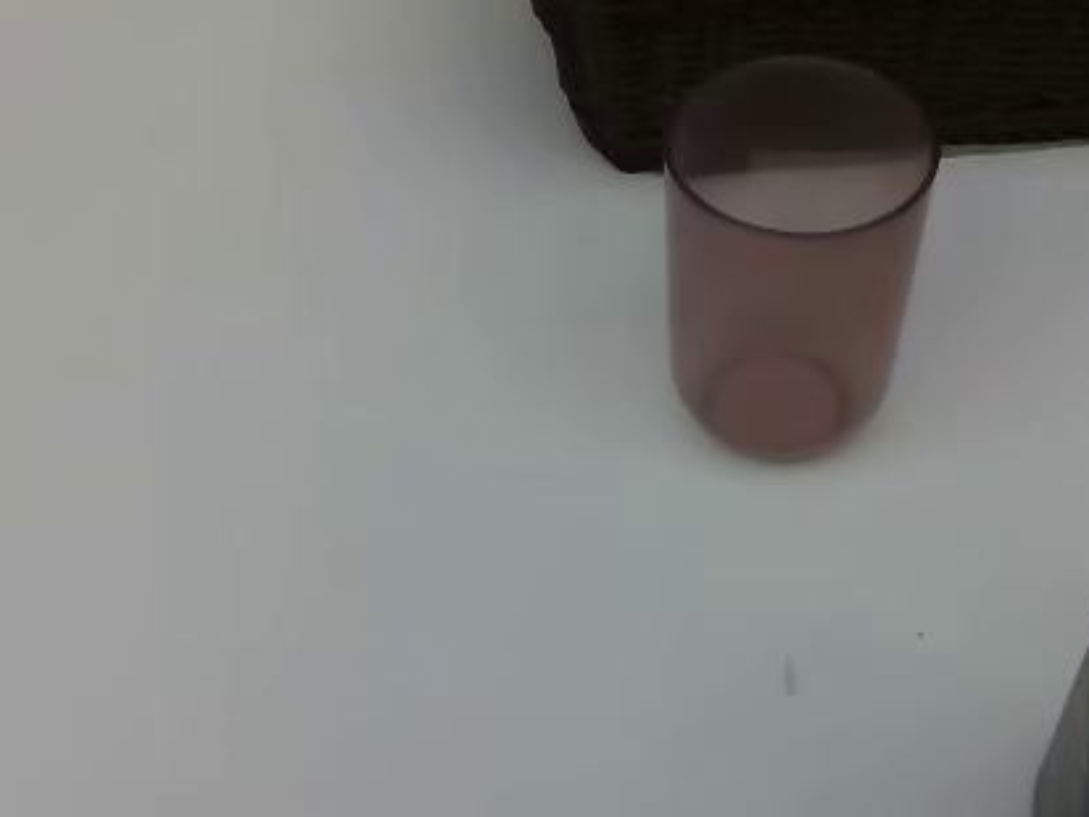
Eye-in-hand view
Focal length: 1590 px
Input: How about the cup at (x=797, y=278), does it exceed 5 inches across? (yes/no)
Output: No.
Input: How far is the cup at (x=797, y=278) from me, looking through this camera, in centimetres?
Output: Approximately 37.5 centimetres.
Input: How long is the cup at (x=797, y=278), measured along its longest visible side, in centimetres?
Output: Approximately 10.6 centimetres.
